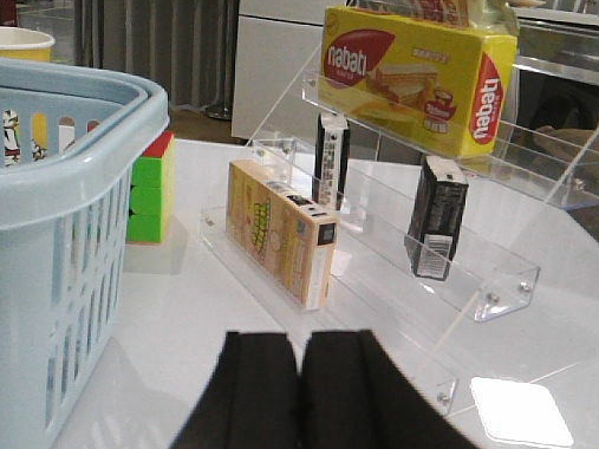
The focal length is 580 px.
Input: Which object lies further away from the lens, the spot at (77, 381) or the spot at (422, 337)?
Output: The spot at (422, 337).
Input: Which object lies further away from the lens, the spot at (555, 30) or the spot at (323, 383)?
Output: The spot at (555, 30).
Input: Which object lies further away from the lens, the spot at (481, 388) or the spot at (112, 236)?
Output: The spot at (481, 388).
